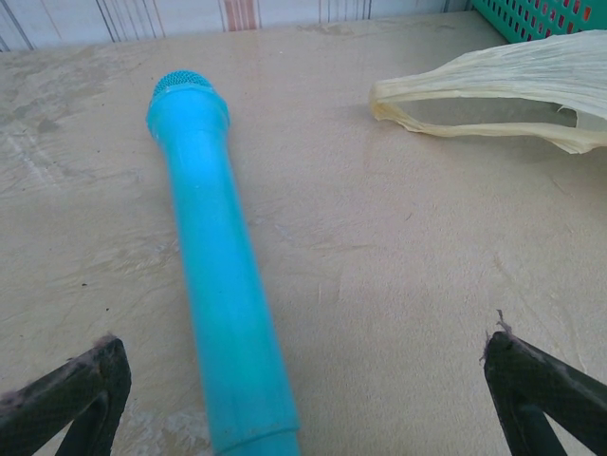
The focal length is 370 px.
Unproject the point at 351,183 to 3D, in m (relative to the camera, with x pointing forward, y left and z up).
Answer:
(0.225, -0.031, 0.025)

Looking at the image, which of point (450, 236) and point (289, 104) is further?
point (289, 104)

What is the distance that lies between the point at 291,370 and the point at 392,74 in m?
0.248

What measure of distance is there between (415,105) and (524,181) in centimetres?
9.5

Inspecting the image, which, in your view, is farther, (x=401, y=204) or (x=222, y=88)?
(x=222, y=88)

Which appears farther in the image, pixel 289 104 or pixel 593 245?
pixel 289 104

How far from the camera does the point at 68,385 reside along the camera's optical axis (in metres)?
0.071

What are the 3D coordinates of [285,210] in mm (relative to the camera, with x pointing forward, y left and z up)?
(214, 8, 9)

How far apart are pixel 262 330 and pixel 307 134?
15.5cm

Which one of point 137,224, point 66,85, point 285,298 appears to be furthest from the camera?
point 66,85

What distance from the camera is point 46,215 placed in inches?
8.65

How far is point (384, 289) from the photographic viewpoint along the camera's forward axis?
0.180 meters

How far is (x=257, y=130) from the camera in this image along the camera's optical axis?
0.262 meters

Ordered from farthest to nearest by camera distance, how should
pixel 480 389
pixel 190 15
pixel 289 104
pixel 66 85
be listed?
pixel 190 15 > pixel 66 85 > pixel 289 104 > pixel 480 389

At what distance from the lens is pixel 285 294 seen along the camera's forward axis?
0.180 metres

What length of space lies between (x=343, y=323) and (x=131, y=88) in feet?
0.865

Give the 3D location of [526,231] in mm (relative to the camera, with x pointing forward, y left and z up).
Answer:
(198, -123, -3)

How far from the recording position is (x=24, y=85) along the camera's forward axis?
31.7 cm

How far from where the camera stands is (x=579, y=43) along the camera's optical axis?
17.5 cm

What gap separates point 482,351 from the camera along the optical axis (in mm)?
160

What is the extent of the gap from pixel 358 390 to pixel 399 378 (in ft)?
0.059

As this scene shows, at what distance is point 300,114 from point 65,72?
224 millimetres

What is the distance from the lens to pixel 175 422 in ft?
0.481
